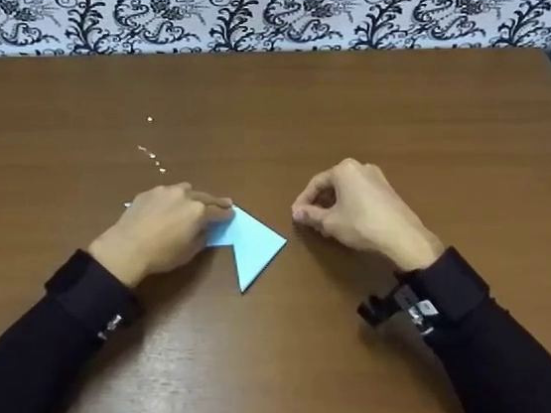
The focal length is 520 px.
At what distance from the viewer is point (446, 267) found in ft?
1.692

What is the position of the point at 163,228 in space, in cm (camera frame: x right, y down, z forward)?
(-11.6, 2.4, 52.7)

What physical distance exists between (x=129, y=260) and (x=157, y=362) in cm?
12.2

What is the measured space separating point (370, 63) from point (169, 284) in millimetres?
523

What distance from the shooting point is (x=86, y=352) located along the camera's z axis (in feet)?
1.619

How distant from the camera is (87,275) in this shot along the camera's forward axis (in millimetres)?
481

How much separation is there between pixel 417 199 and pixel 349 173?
19.0 centimetres

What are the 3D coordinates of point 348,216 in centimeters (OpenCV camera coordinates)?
(7.2, 1.0, 55.8)

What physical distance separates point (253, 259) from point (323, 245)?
0.090 metres

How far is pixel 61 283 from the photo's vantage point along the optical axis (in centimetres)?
47.4

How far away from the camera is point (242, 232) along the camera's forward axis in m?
0.651

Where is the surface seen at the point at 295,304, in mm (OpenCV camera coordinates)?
(20, 110, 606)

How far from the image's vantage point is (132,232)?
51.3cm

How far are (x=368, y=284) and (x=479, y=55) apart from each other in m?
0.511

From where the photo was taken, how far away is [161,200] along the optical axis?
1.803 feet

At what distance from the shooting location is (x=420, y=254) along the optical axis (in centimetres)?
51.9

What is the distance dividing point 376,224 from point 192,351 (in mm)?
232

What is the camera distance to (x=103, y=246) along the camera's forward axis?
1.632 ft
